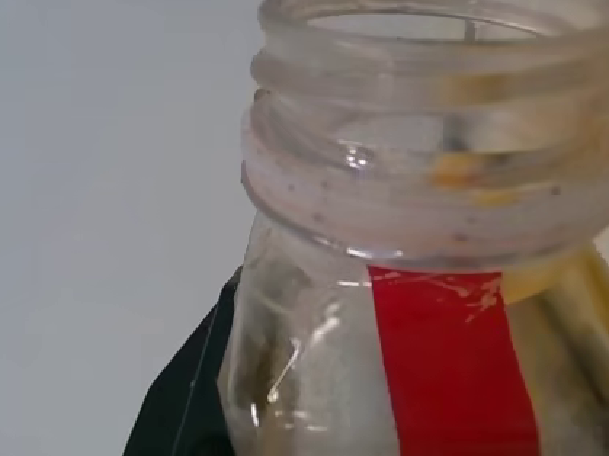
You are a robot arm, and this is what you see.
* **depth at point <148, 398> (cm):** 7.0
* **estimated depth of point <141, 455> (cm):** 6.3
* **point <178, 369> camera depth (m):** 0.073
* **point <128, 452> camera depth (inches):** 2.5
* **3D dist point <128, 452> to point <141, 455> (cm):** 0.2
